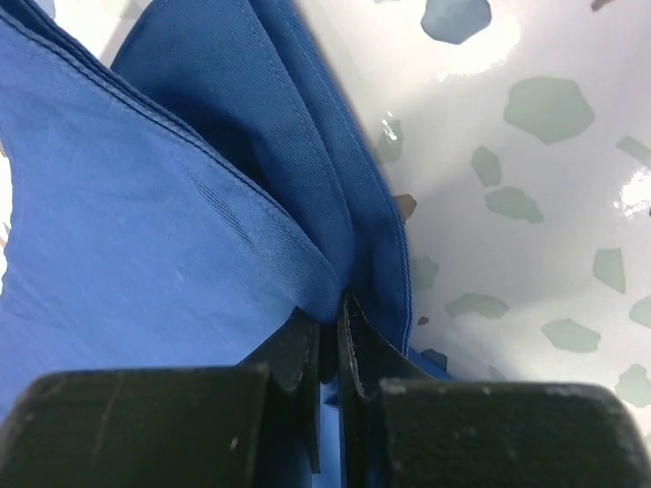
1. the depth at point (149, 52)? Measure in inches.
Depth: 5in.
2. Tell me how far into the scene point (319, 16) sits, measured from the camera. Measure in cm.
11cm.
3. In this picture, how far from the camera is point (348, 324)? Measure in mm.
Somewhere near 105mm.
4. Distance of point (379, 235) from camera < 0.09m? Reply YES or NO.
NO
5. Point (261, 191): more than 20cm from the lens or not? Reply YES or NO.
NO
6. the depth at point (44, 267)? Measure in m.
Roughly 0.23m.
